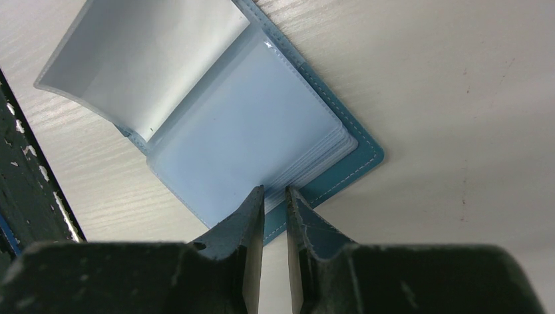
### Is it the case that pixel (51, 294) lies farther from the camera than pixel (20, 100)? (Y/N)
N

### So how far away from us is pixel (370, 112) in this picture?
13.6cm

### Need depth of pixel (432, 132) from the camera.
13.2cm

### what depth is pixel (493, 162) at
12.9cm

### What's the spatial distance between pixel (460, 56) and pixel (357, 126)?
5.1cm

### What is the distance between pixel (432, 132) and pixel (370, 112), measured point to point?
2.9cm

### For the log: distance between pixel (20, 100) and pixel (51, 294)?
21.9cm

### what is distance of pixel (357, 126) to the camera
13.6cm

